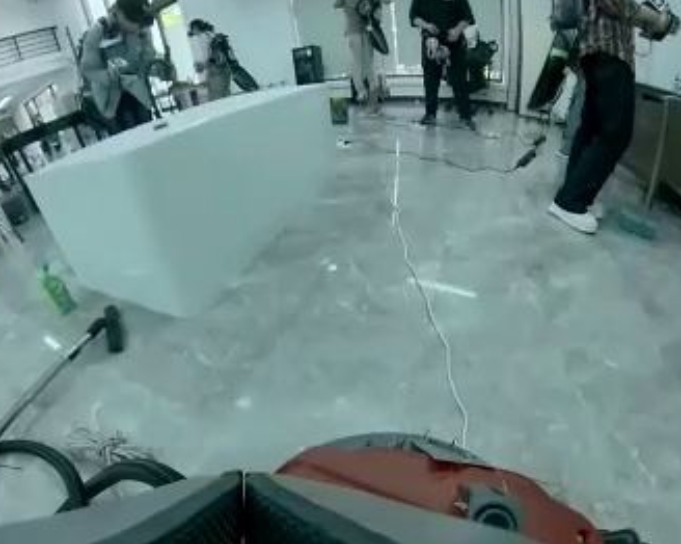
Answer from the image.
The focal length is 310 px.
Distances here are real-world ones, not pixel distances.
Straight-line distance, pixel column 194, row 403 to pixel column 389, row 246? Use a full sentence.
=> The real-world distance between pixel column 194, row 403 and pixel column 389, row 246 is approximately 97.8cm.
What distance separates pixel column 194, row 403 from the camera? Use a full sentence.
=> From where the picture was taken, pixel column 194, row 403 is about 72.5cm away.
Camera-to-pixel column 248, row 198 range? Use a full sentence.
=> The distance from the camera to pixel column 248, row 198 is 118.0cm.
